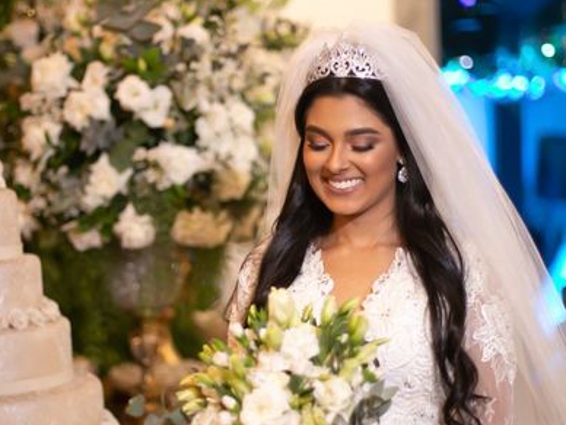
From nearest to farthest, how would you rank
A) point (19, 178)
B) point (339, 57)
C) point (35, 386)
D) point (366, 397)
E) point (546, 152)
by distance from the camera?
1. point (366, 397)
2. point (339, 57)
3. point (35, 386)
4. point (19, 178)
5. point (546, 152)

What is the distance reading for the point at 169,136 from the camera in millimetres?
4416

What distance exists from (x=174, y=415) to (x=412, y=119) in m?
0.88

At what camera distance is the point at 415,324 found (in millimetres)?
2885

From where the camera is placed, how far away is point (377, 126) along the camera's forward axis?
2.94m

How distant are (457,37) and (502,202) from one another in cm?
226

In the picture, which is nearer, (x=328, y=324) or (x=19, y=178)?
(x=328, y=324)

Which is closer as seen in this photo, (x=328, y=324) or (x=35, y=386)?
(x=328, y=324)

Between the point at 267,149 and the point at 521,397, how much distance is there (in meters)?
1.80

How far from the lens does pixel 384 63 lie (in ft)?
9.70

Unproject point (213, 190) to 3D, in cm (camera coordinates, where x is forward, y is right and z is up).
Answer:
(453, -23, 7)

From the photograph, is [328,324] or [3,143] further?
[3,143]

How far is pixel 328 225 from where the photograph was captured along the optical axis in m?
3.16

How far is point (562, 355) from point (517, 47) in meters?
2.34

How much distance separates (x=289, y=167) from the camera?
3254 millimetres

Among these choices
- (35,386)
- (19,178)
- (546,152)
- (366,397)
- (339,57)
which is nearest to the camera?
(366,397)

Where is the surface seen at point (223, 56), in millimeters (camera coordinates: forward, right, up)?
(4553, -200, 528)

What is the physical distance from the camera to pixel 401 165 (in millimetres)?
3036

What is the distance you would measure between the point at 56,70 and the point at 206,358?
6.47 ft

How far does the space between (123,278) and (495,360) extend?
6.25 feet

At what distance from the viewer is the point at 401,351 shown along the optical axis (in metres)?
2.87

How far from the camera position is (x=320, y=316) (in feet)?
8.49

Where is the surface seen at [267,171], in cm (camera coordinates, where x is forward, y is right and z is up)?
(463, -5, 14)
